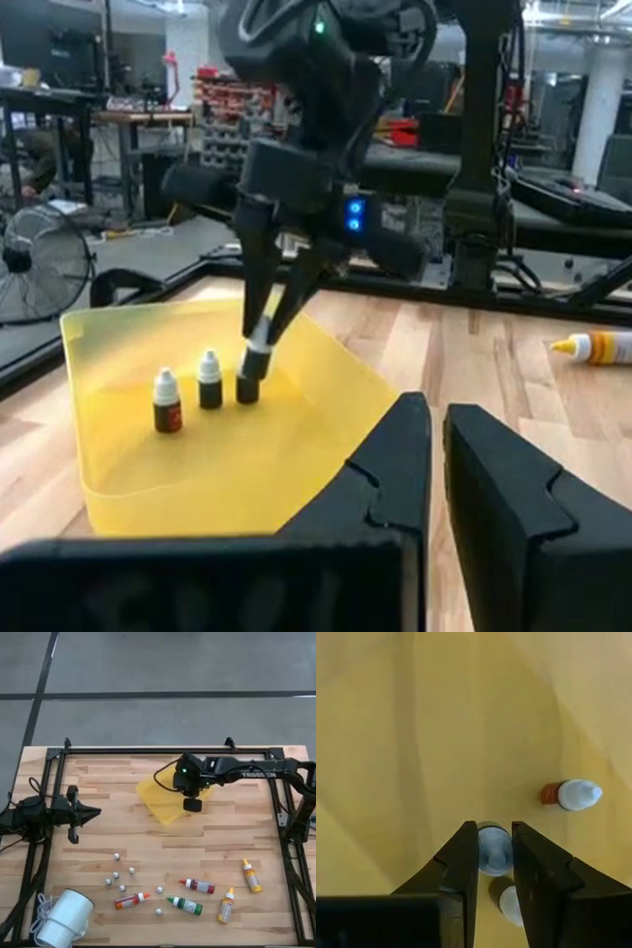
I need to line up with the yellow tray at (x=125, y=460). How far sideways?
Left by 20.6 cm
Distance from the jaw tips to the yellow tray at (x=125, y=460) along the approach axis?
Approximately 25.9 cm
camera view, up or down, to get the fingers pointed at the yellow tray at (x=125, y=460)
Down
